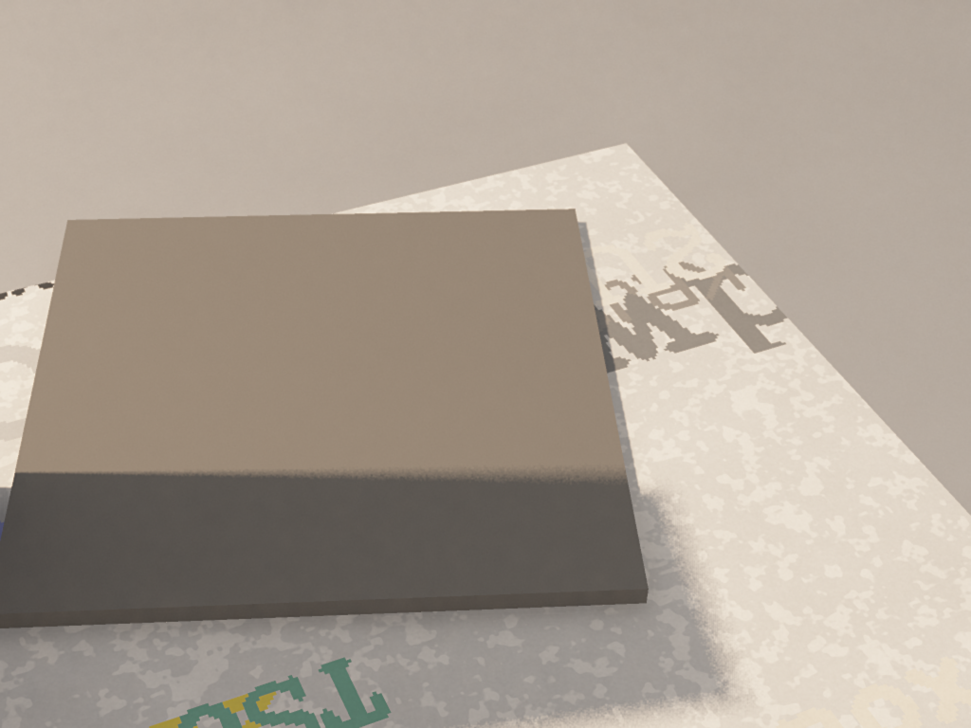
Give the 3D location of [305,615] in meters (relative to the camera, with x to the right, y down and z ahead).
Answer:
(-0.030, 0.041, 0.266)

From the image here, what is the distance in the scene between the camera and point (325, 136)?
14.89 inches

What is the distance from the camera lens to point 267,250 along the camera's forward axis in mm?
335

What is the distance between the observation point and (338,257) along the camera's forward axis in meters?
0.334

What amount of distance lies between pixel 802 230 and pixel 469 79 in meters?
0.095

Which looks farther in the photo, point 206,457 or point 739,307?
point 739,307

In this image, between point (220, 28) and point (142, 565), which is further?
point (220, 28)

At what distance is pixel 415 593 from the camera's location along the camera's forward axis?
0.871 ft

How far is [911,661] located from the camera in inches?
10.32

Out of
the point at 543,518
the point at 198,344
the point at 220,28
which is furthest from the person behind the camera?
the point at 220,28

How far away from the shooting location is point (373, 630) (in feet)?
0.867

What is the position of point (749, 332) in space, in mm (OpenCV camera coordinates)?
(53, -6, 324)

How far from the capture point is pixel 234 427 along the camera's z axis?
0.966 ft

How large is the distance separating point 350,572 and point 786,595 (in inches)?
2.88

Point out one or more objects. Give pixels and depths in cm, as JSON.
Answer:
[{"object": "tile", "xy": [319, 424], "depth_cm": 29.6}]

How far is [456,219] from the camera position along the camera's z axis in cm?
34.5

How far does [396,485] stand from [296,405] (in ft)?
0.093
